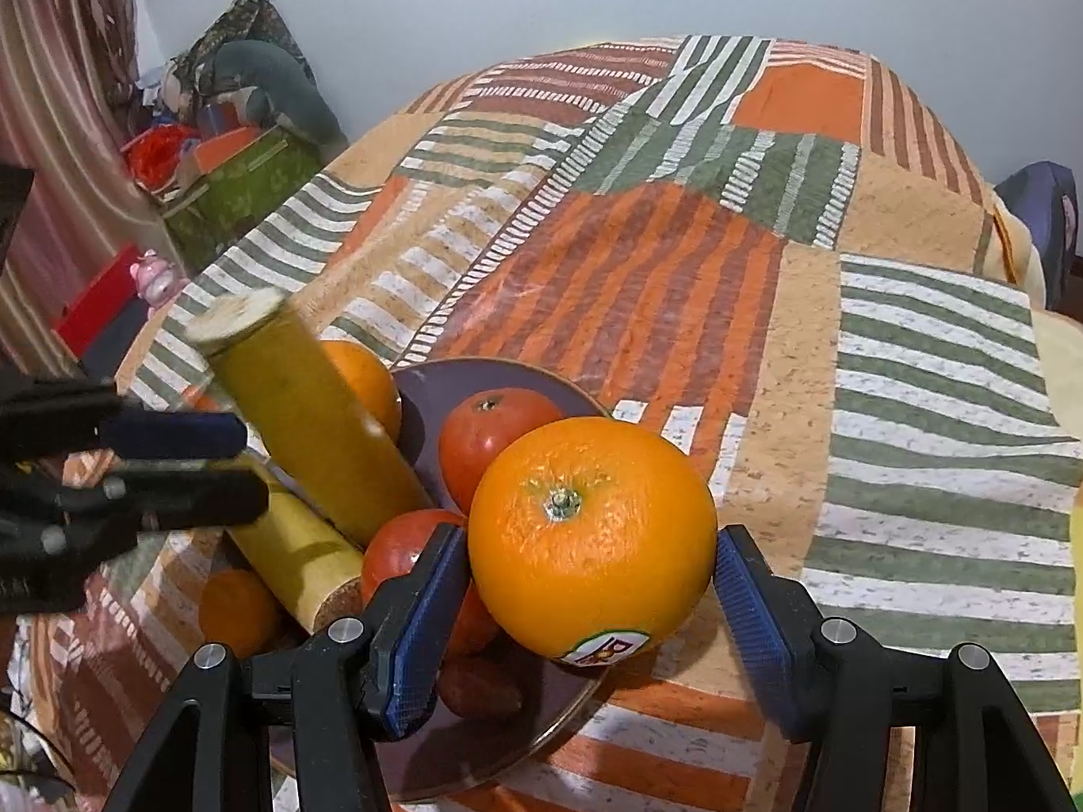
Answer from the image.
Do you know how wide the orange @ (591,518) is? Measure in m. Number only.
0.056
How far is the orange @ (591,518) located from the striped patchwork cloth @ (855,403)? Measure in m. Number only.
0.138
